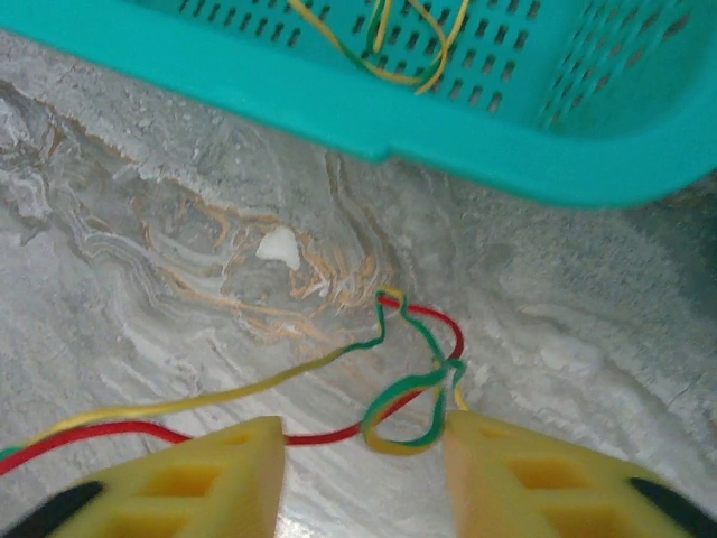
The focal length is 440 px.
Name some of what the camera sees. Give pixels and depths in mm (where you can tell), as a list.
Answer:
- teal basket (471,146): 85 mm
- white fleck (277,247): 201 mm
- cables (409,392)

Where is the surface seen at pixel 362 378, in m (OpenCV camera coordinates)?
(0.001, 0.047, 0.190)

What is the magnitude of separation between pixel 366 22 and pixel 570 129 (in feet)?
0.376

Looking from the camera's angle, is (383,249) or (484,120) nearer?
(484,120)

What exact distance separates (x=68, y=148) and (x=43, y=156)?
0.015m

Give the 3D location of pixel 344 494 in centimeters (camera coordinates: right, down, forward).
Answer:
(-0.7, 9.6, 18.6)

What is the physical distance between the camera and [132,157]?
0.216 m

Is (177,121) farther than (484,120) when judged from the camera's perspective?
Yes

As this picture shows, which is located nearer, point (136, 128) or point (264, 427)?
point (264, 427)

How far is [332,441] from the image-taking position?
0.619 ft

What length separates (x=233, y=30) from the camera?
212mm

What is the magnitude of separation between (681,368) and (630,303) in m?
0.032

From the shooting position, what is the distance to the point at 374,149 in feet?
0.293

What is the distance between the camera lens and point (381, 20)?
19.8 cm

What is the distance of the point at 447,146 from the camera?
8.6 cm

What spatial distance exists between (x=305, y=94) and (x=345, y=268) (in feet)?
0.362

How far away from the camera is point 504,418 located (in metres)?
0.181

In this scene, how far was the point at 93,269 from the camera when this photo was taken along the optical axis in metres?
0.212
